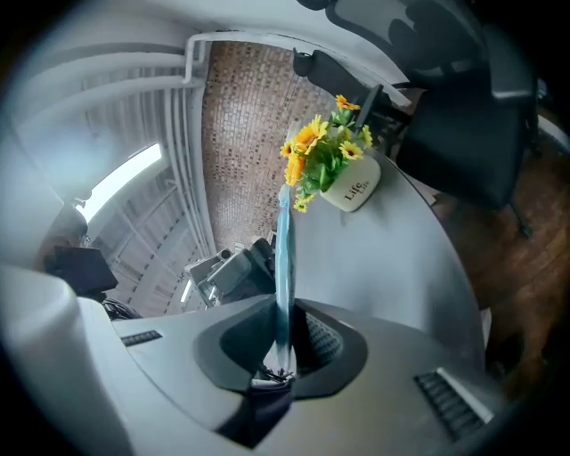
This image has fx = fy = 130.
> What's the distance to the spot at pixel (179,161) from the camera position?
That's 1.67 m.
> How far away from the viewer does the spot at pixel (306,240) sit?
Roughly 0.51 m from the viewpoint.
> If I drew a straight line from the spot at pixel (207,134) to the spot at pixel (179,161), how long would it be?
The distance is about 0.61 m.
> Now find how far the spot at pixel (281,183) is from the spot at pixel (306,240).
roughly 1.87 m
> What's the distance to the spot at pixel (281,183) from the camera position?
The camera is 2.21 m from the spot at pixel (281,183).
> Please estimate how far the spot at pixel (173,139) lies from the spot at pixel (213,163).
0.78 m or so.
